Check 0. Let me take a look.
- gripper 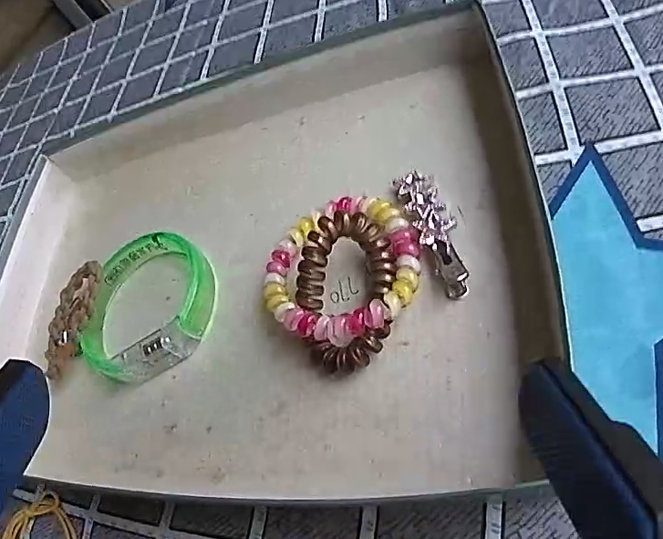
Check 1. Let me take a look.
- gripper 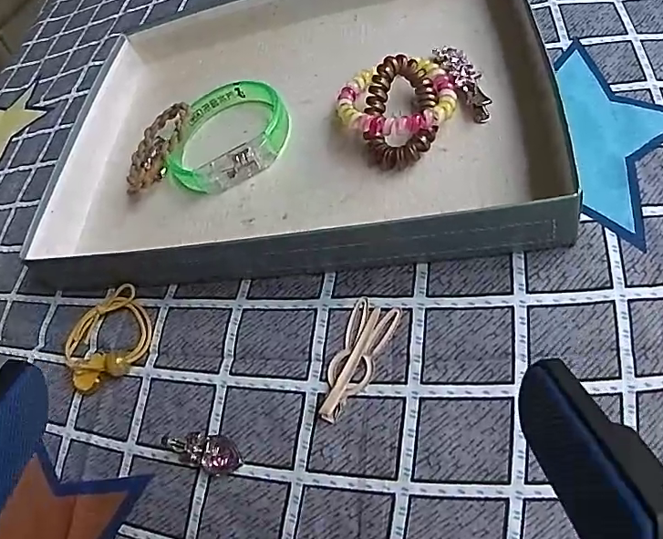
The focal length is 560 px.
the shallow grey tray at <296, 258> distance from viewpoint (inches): 10
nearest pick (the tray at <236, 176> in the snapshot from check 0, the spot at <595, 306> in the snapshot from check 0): spot at <595, 306> in the snapshot from check 0
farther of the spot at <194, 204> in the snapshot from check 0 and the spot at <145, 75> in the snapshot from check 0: spot at <145, 75> in the snapshot from check 0
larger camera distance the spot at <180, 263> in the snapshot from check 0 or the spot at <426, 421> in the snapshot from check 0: spot at <180, 263> in the snapshot from check 0
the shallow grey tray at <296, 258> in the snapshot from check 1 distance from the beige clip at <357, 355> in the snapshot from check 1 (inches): 2
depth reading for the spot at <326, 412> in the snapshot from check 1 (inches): 9
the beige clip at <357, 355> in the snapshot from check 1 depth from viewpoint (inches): 9
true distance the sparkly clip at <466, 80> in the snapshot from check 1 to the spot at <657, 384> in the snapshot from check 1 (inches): 7
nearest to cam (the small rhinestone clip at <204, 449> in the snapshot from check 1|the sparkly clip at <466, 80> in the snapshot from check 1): small rhinestone clip
